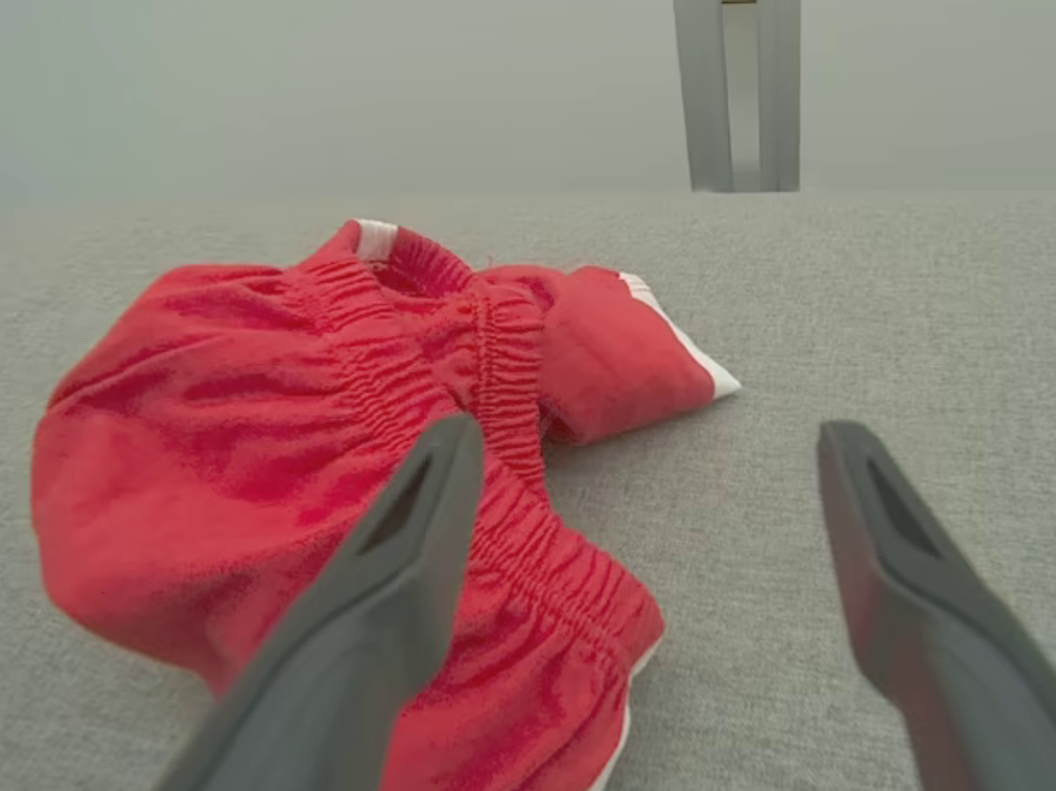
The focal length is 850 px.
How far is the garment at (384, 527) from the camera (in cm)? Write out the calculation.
Actual span ≈ 13.6 cm
Edges: (40, 422), (660, 612)
Span in pixels = √((660 − 40)² + (612 − 422)²) = 648 px
Distance from the camera = focal length × actual span / span in pixels = 850 × 13.6 / 648 = 17.8 cm
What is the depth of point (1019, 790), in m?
0.06
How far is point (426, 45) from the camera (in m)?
0.73
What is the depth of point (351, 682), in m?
0.07
